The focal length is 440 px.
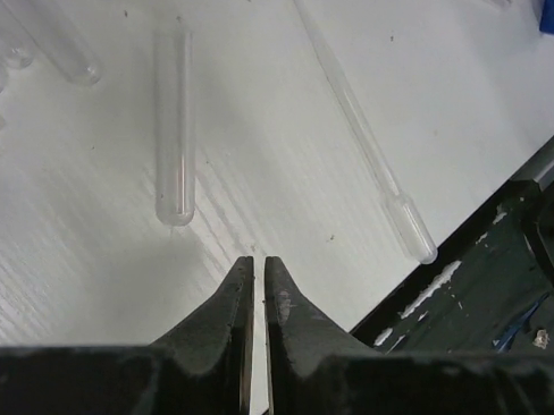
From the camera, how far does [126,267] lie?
17.1cm

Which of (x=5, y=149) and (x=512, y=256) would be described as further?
(x=512, y=256)

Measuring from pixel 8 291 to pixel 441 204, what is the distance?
0.671 feet

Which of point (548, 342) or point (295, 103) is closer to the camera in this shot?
point (295, 103)

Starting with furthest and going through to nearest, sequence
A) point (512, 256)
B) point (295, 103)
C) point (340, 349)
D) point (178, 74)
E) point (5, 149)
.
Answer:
1. point (512, 256)
2. point (295, 103)
3. point (178, 74)
4. point (5, 149)
5. point (340, 349)

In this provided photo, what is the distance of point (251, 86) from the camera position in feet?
0.628

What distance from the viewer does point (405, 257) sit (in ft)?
0.755

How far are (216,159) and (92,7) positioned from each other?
0.074 m

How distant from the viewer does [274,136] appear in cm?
19.7

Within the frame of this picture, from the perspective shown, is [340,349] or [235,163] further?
[235,163]

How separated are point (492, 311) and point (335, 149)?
5.30 inches

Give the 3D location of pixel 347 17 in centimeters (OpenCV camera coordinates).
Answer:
(3.4, -9.1, 21.2)

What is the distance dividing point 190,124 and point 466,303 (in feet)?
0.577

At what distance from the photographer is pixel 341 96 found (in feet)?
0.689

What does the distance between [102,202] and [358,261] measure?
0.120m

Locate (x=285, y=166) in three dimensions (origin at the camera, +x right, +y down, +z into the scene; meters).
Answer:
(0.004, -0.019, 0.199)

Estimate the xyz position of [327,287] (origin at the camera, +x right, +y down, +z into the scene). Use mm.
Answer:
(24, 38, 210)

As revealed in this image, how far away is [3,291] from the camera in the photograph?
15.3 centimetres

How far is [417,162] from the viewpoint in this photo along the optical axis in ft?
0.759

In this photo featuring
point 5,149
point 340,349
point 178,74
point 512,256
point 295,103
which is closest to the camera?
point 340,349

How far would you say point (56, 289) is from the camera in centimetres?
16.0

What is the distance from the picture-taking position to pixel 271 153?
0.643 feet
